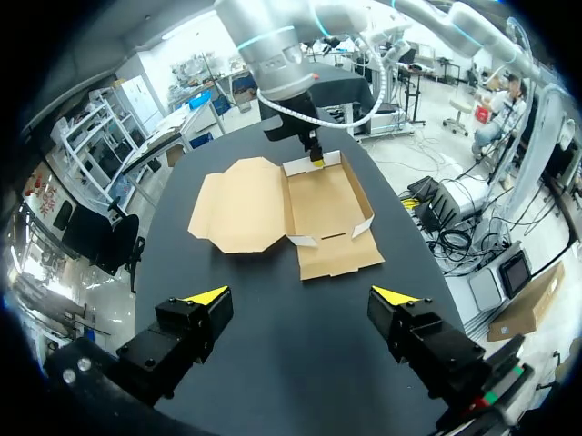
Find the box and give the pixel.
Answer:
(315, 204)

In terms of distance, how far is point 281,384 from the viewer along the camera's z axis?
21.9 centimetres

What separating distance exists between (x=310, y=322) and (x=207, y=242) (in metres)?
0.287

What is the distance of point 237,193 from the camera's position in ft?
1.253

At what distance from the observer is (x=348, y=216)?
0.366 m

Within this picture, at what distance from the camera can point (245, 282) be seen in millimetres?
333

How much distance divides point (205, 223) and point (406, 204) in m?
1.221

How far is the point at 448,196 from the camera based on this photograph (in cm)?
84.5

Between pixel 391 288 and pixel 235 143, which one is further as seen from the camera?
pixel 235 143

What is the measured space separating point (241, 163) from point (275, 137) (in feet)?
0.433

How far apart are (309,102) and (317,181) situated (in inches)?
7.45

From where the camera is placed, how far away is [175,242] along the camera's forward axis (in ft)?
1.415

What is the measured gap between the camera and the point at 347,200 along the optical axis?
38.8 cm

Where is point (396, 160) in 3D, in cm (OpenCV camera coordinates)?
(85.1, -57.1, 146.9)

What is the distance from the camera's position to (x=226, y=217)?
34.2 centimetres

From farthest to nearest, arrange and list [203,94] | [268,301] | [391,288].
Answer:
1. [203,94]
2. [268,301]
3. [391,288]

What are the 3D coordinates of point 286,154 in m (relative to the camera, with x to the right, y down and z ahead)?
(-0.037, -0.202, 0.526)

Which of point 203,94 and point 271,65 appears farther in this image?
point 203,94
